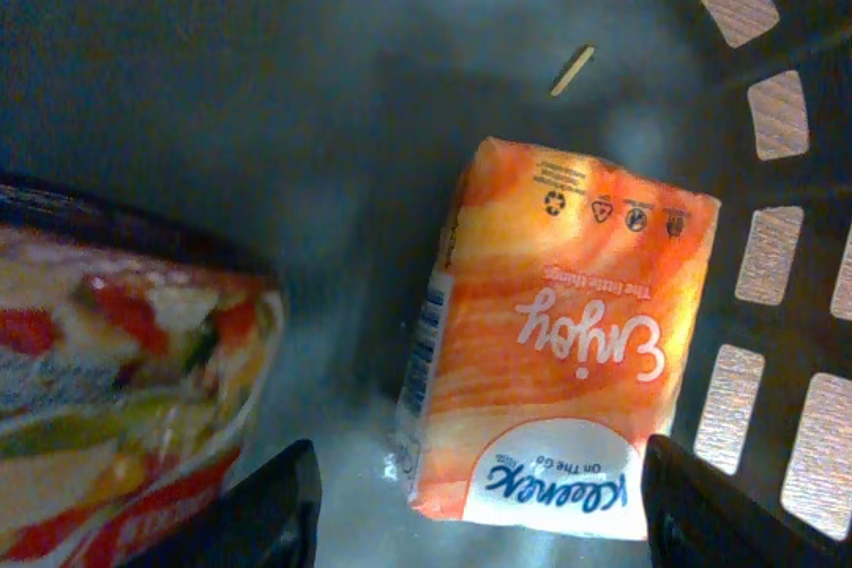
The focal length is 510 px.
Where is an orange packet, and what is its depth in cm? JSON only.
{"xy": [554, 330], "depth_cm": 9.8}
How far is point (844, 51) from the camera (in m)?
0.089
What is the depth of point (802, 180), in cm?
10.1
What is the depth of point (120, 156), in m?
0.104
